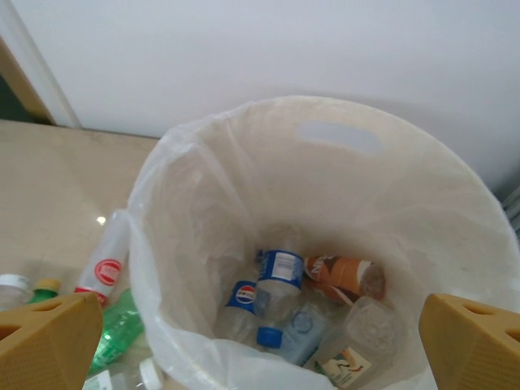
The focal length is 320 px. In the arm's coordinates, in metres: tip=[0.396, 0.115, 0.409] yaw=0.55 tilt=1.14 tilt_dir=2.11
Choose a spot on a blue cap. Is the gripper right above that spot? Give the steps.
Blue cap: pixel (268, 336)
Spot straight below the gripper: (257, 371)
Gap right in the image ~ 0.015 m
Gap up in the image ~ 0.070 m
Image right, in the arm's axes = (cos(yaw), sin(yaw)) = (cos(0.55), sin(0.55)) = (0.853, 0.523)
Image up, in the arm's axes = (-sin(yaw), cos(yaw)) = (-0.523, 0.853)
Move = gap right * image right + gap up * image up = 0.015 * (0.853, 0.523) + 0.070 * (-0.523, 0.853) = (-0.024, 0.068) m
New position = tip + move = (0.396, 0.115) + (-0.024, 0.068) = (0.372, 0.183) m
Length of the move = sqrt((-0.024)**2 + 0.068**2) = 0.072 m
Lined up (within 0.02 m)? 0.072 >= 0.02, so no
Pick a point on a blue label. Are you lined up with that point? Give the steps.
Blue label: pixel (282, 266)
Spot straight below the gripper: (257, 371)
Gap right in the image ~ 0.032 m
Gap up in the image ~ 0.150 m
Image right, in the arm's axes = (cos(yaw), sin(yaw)) = (cos(0.55), sin(0.55)) = (0.853, 0.523)
Image up, in the arm's axes = (-sin(yaw), cos(yaw)) = (-0.523, 0.853)
Move = gap right * image right + gap up * image up = 0.032 * (0.853, 0.523) + 0.150 * (-0.523, 0.853) = (-0.051, 0.145) m
New position = tip + move = (0.396, 0.115) + (-0.051, 0.145) = (0.345, 0.260) m
Length of the move = sqrt((-0.051)**2 + 0.145**2) = 0.154 m
Lined up (within 0.02 m)? 0.154 >= 0.02, so no
